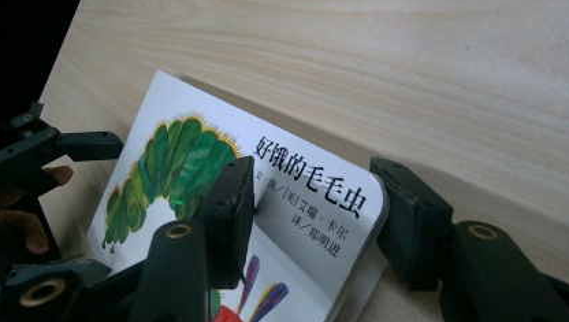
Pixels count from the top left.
Operator: How far into the scene is the point at <527, 11>, counting from the camera (metres)?
Robot: 0.099 m
Operator: What distance is the point at <357, 226> from the camera at (metres)?
Robot: 0.079 m
Operator: distance camera the point at <534, 233>
Measure in metres.
Robot: 0.087 m
Operator: How far do you reckon the point at <424, 255> is from the point at <357, 226> (metres)?
Robot: 0.017 m
Operator: What's the distance from my viewpoint to the point at <424, 229> (metres)?
Robot: 0.066 m
